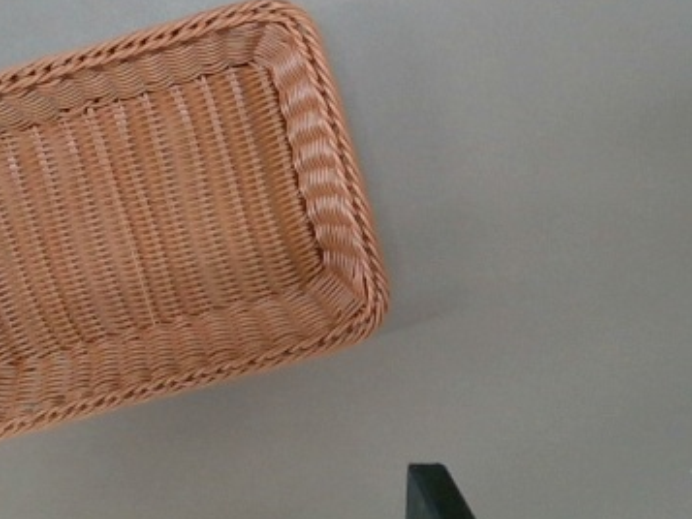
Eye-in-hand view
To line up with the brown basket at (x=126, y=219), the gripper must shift left.
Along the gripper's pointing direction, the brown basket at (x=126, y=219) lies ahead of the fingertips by 16 inches.
